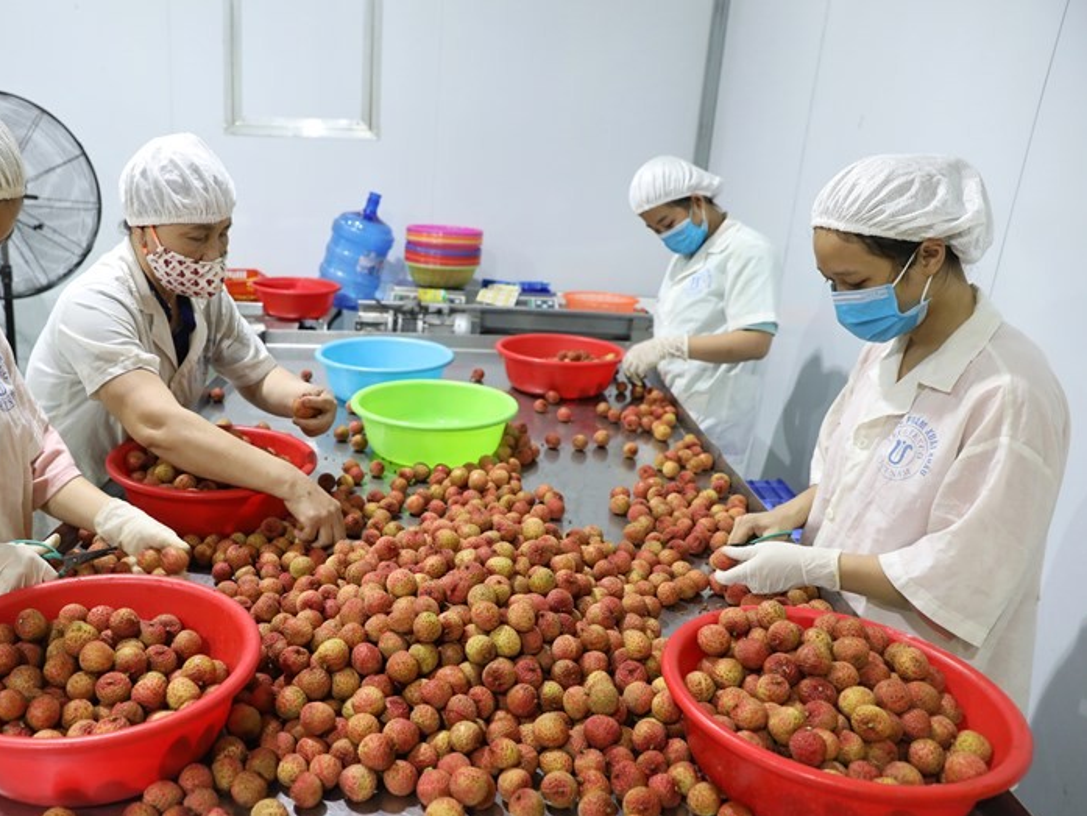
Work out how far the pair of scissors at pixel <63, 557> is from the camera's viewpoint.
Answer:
About 1.49 meters
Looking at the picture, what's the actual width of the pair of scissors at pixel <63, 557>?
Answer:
About 0.06 meters
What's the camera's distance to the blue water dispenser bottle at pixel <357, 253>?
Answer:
About 3.88 meters
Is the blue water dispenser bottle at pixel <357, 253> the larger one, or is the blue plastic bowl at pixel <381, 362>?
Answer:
The blue water dispenser bottle
